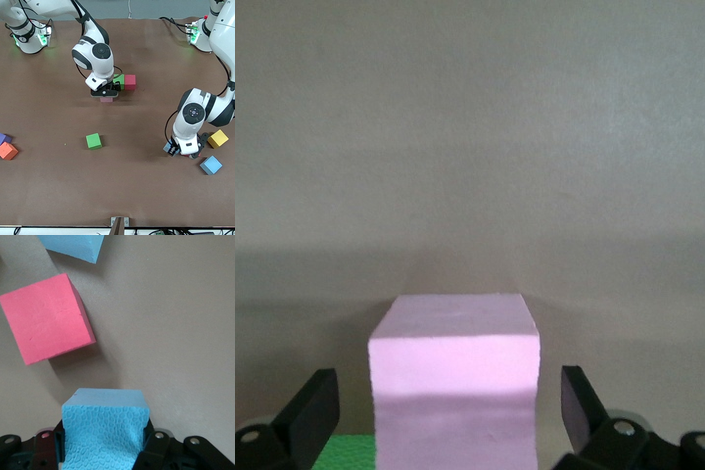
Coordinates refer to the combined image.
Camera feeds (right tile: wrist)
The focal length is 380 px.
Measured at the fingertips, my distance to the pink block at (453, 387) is 3.6 centimeters.
